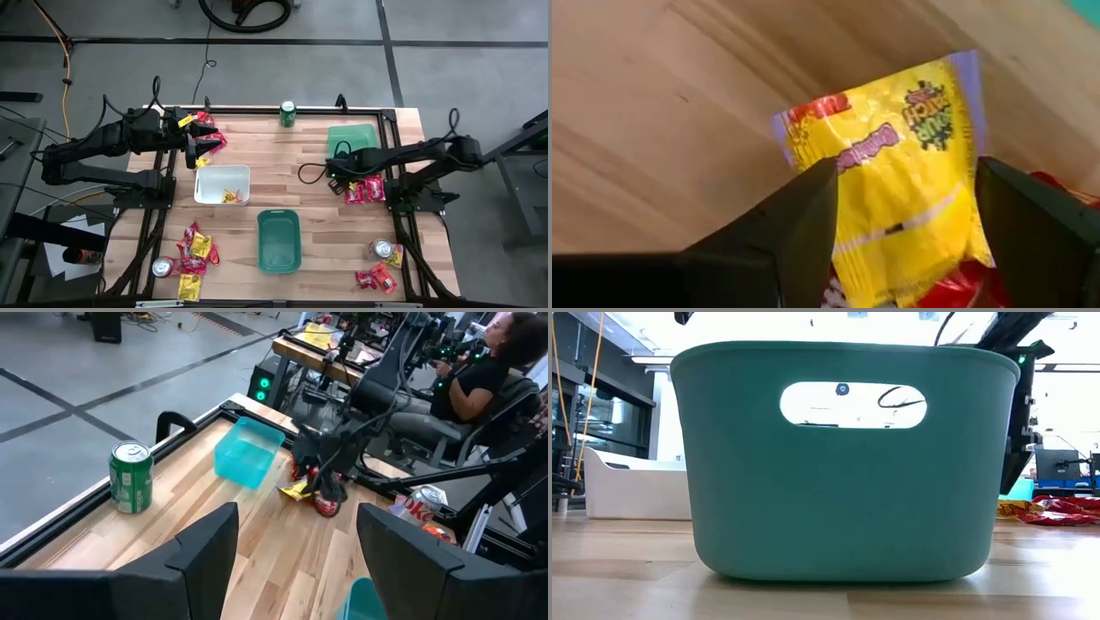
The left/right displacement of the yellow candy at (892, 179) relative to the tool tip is 0.5 cm left.
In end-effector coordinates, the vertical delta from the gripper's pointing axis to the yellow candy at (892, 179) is 0.8 cm down.
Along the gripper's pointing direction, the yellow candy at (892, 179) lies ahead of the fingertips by 1.0 cm.
